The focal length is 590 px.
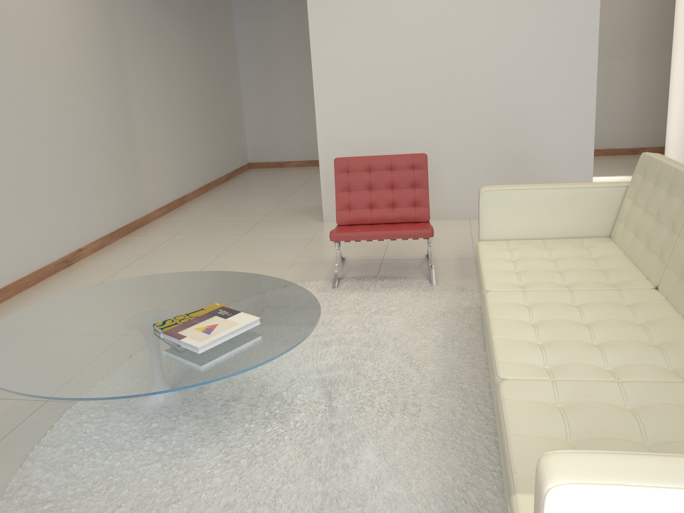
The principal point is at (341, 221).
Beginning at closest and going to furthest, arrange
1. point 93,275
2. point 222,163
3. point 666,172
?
1. point 666,172
2. point 93,275
3. point 222,163

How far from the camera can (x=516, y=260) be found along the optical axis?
3097 millimetres

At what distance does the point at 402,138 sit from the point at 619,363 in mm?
3731

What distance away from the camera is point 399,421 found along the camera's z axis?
2483mm

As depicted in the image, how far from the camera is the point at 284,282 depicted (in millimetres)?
3055

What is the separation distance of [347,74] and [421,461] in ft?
12.9

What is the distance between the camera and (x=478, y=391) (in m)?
2.67

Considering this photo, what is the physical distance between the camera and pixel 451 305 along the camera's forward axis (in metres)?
3.63

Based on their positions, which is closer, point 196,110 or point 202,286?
point 202,286

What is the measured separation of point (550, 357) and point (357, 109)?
380 centimetres

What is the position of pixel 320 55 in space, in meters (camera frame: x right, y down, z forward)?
(-0.19, -1.52, 5.42)

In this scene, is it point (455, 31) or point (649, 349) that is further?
point (455, 31)

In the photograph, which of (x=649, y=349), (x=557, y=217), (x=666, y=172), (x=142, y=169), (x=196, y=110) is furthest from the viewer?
(x=196, y=110)

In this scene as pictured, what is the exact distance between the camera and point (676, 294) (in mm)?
2362

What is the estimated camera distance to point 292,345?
2.35 m

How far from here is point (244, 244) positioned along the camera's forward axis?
17.3ft

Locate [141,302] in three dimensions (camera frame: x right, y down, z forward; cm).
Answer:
(-99, 40, 291)

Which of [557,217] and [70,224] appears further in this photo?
[70,224]

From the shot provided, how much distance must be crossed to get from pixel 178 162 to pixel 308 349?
4439 millimetres

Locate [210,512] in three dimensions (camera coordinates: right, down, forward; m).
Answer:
(-0.45, 1.00, 2.04)

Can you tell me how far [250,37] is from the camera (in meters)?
8.92

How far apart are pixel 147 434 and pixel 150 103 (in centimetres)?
462

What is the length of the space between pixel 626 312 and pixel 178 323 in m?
1.86
